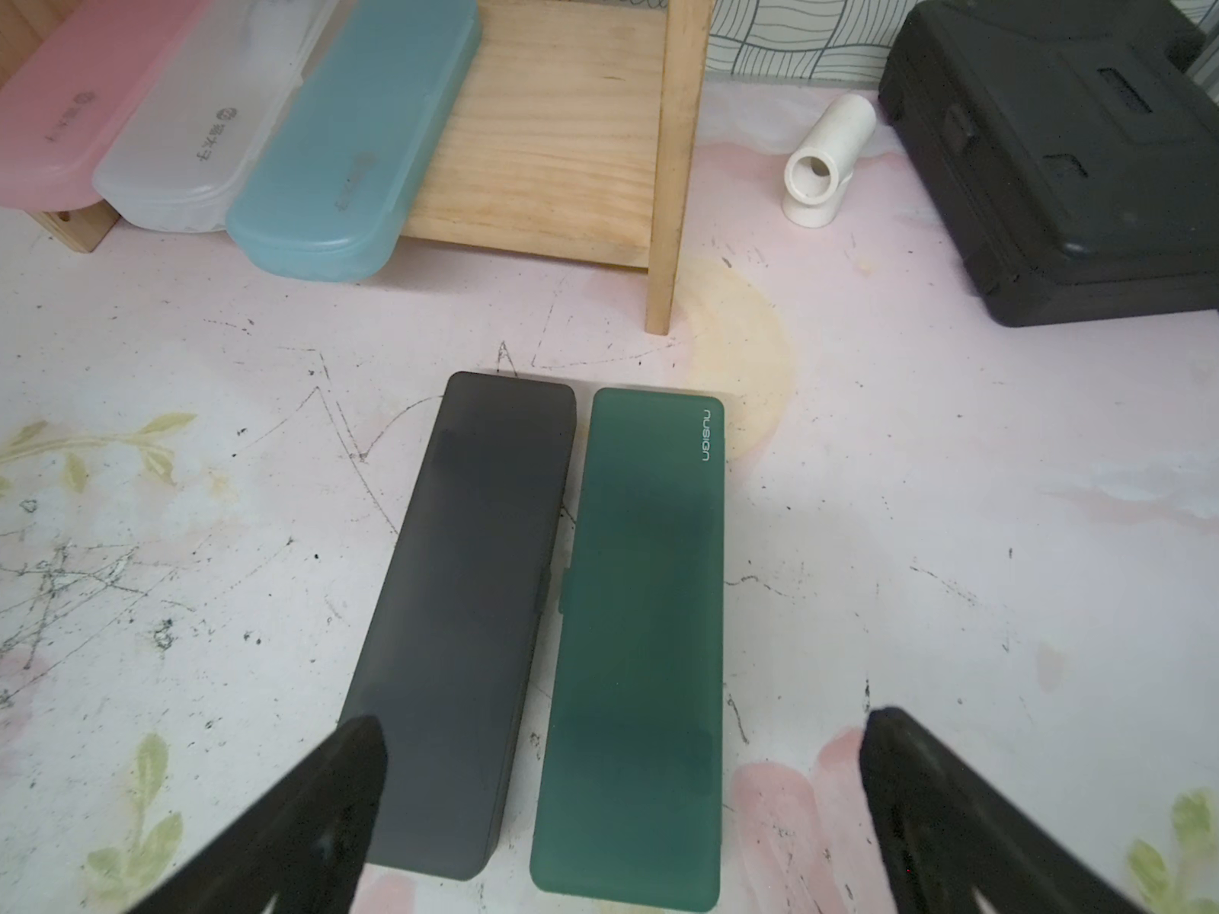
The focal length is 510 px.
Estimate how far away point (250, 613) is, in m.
0.243
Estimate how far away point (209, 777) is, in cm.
21.4
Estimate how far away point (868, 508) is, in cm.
26.8
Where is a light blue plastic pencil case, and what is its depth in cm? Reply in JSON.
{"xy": [323, 204], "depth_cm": 24.0}
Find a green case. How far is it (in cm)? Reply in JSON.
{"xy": [628, 829], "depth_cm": 18.6}
